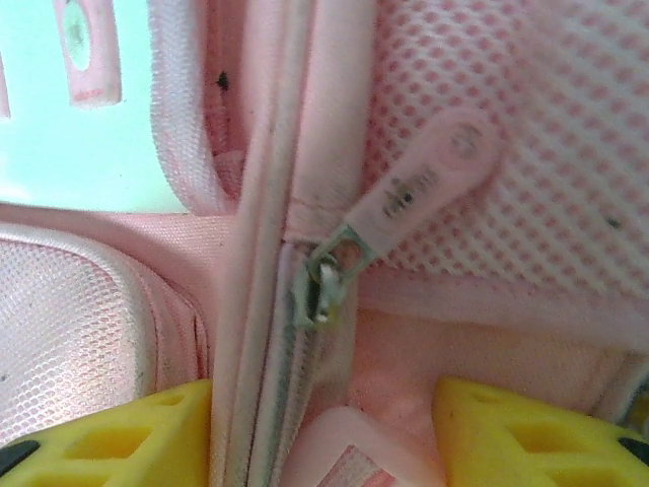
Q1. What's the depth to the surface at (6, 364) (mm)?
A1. It's 101 millimeters away.

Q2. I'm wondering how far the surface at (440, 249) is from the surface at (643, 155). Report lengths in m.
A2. 0.034 meters or so.

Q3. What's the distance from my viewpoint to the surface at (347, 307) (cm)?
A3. The surface at (347, 307) sits about 7.4 centimeters away.

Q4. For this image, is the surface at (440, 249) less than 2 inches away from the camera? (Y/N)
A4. N.

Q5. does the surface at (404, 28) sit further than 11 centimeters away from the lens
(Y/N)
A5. N.

